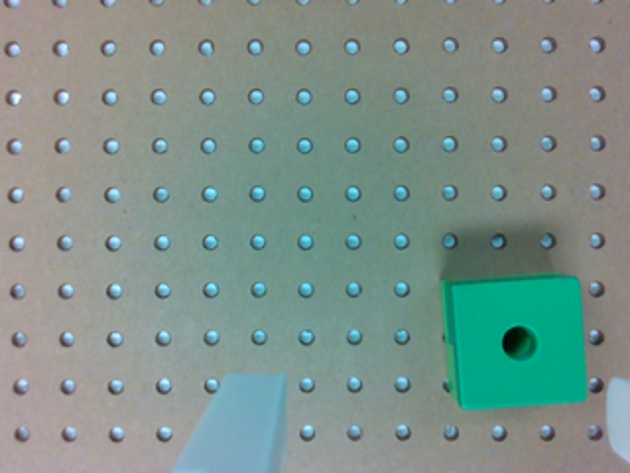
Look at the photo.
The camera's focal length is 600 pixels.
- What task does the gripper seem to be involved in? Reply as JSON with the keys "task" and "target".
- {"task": "approaching an object, likely to pick it up", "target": "green block"}
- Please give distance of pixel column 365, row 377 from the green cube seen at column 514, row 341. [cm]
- 7.8cm
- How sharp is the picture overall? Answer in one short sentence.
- The picture is slightly soft and low in resolution, but its main shapes are clear.
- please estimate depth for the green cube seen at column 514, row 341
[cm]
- 30.5cm
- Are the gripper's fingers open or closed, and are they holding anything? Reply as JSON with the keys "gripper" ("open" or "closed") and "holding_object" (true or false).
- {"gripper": "open", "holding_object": false}
